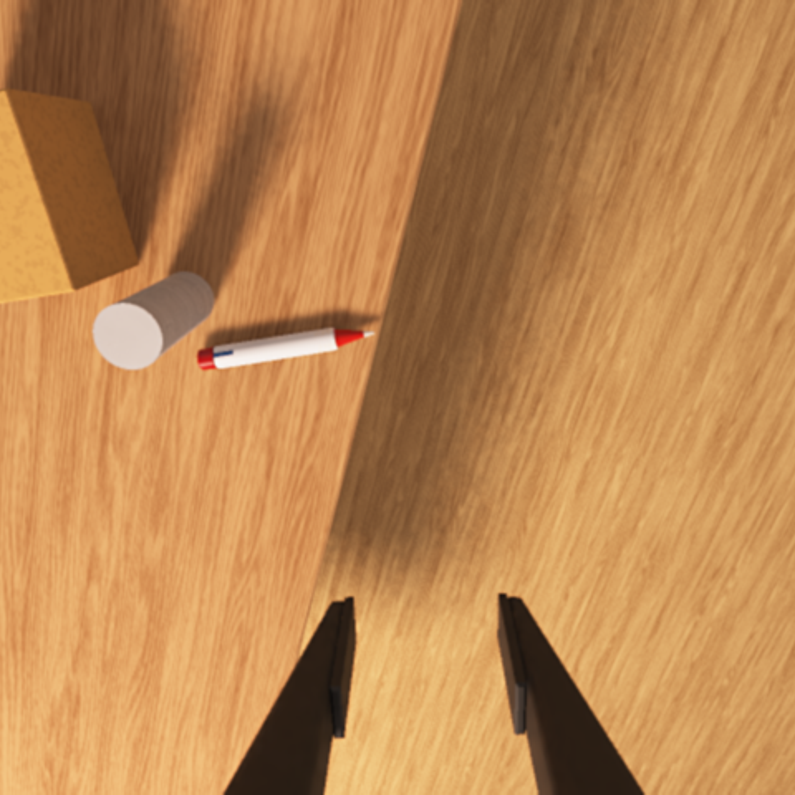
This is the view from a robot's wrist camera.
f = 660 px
**I'd like to know the vertical offset, gripper frame, from my fingers' line to the box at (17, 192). In cm, please. Roughly is fine.**
Estimate: 7 centimeters up.

**After going 40 centimeters forward, am I still short of the box? Reply YES or NO.**
NO.

**What's the planar correction from the current tool axis to the cylinder (cm)? Roughly is fine.**
12 centimeters to the left and 1 centimeter up should do it.

**What is the depth gap between the gripper fingertips and pixel (111, 510), along the approach direction only (cm)? Roughly is fine.**
Looks like 28 centimeters.

**Where is pixel (227, 45) relative to my fingertips, in my own frame (cm)? Roughly is fine.**
10 centimeters to the left, 13 centimeters up and 27 centimeters forward to reach pixel (227, 45).

